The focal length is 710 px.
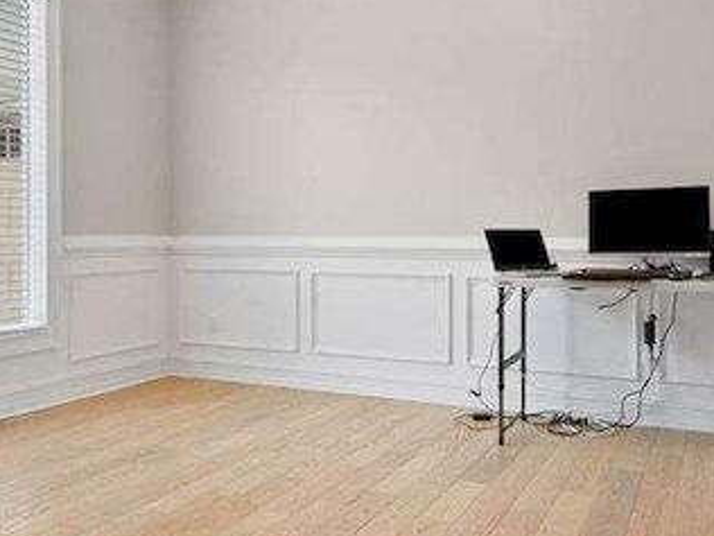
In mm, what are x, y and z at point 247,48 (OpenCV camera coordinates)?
(-707, -1434, 4633)

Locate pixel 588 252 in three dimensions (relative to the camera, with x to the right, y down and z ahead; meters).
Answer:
(1.18, -0.08, 3.55)

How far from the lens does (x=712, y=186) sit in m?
3.43

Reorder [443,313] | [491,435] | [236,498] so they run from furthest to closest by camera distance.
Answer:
[443,313], [491,435], [236,498]

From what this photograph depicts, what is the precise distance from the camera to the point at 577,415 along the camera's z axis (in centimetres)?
371

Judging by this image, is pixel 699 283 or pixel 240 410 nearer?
pixel 699 283

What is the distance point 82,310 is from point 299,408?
145 centimetres

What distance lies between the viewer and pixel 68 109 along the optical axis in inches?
165

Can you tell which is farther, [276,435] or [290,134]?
[290,134]

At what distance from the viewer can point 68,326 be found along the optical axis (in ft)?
14.0

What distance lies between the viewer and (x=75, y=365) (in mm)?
4304

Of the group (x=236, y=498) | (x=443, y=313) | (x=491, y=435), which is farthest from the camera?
(x=443, y=313)

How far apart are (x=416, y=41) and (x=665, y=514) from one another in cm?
281

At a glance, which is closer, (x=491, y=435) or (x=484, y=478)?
(x=484, y=478)

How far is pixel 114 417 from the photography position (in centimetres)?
390

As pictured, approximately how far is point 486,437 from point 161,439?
5.07ft

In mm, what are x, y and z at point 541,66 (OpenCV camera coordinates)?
(1004, -1094, 3779)

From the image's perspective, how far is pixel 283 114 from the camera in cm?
453

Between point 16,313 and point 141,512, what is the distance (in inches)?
76.4

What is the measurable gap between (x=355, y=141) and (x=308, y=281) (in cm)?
92

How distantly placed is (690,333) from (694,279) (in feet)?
2.03

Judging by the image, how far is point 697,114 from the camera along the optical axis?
3.45 m

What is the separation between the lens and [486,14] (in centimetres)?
390
